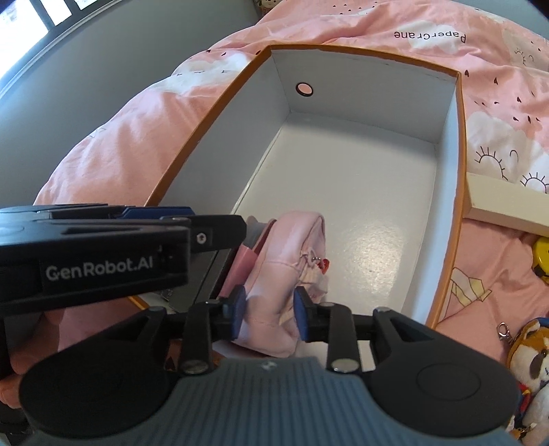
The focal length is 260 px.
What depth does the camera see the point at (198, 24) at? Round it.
About 117 centimeters from the camera.

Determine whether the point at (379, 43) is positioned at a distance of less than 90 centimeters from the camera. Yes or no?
yes

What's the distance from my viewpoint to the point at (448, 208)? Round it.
Around 15 centimeters.

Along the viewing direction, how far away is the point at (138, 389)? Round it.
It's roughly 4 centimeters from the lens.

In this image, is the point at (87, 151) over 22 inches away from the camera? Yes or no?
no

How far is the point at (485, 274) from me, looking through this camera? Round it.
Depth: 19 centimeters.

